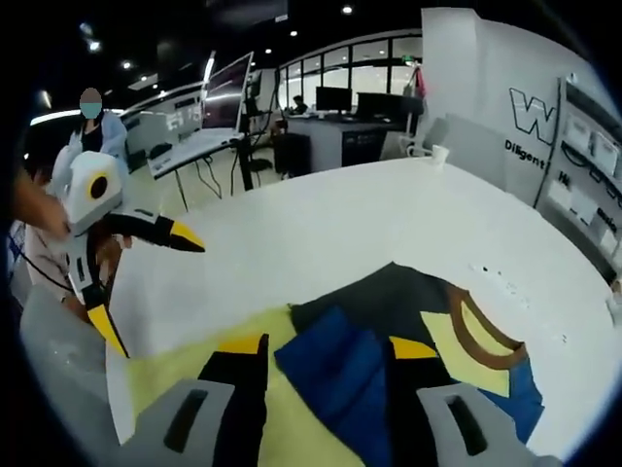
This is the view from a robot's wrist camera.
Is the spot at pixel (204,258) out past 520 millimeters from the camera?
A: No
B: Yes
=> A
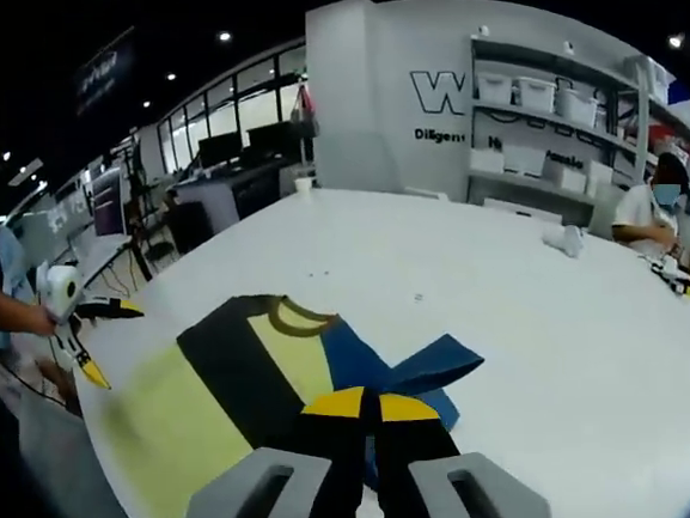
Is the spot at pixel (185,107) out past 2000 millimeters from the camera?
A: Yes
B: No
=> A
